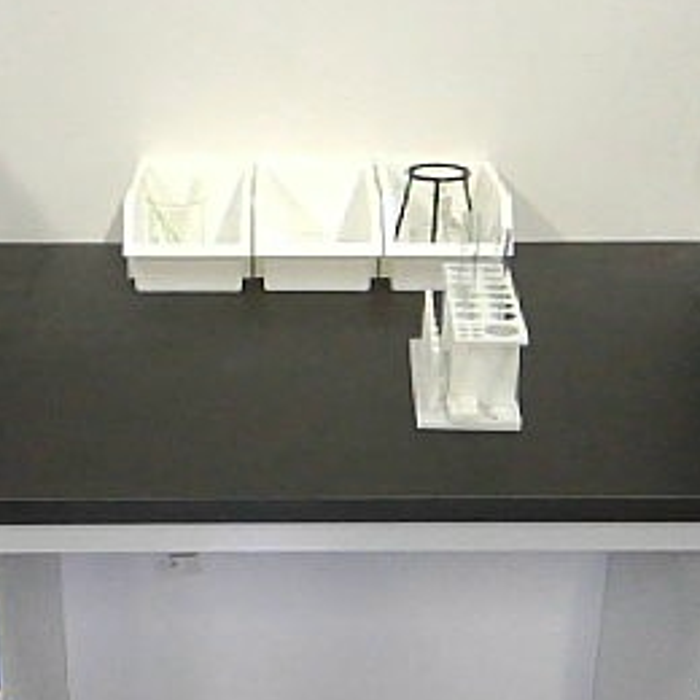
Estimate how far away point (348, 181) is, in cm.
174.0
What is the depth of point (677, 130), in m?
1.738
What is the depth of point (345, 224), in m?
1.758
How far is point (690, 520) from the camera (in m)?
1.164
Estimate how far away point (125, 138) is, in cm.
173.6
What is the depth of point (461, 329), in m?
1.267
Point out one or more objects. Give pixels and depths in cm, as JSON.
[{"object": "large clear glass beaker", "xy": [173, 219], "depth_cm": 172.4}, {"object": "white test tube rack", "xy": [467, 362], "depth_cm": 126.2}]
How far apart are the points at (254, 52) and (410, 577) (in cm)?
69.3
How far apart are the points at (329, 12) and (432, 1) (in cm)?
13.0
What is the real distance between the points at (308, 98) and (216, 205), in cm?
18.3
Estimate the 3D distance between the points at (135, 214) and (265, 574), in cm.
48.7
